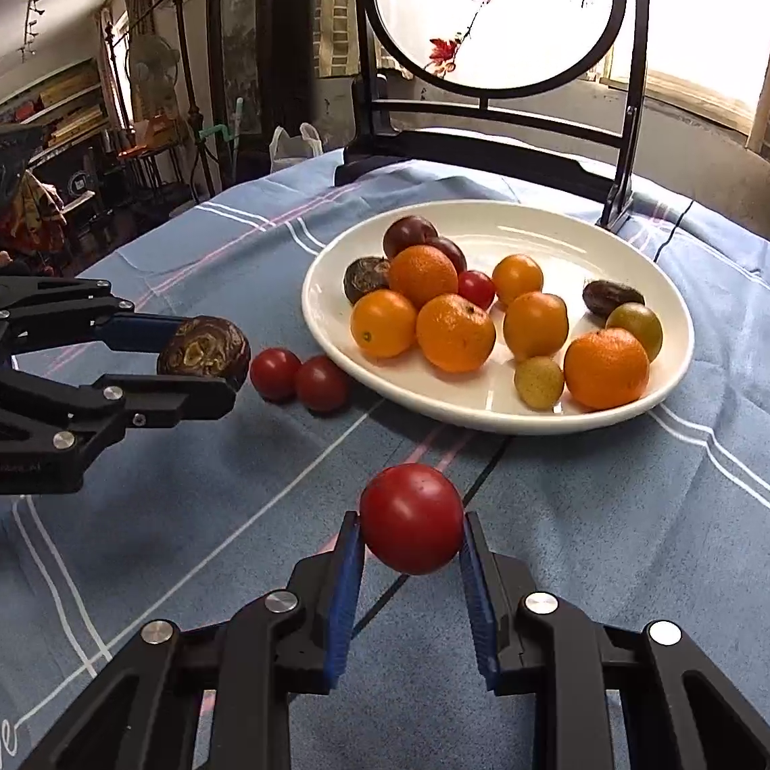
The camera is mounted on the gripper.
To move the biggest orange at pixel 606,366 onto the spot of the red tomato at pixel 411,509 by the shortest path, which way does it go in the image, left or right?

left

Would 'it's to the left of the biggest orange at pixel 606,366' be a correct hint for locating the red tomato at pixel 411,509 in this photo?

yes

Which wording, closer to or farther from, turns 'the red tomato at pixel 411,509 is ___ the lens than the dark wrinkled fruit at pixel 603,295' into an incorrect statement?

farther from

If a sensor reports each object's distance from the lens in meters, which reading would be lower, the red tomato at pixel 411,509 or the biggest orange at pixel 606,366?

the red tomato

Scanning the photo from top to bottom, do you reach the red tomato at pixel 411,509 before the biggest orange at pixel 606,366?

no

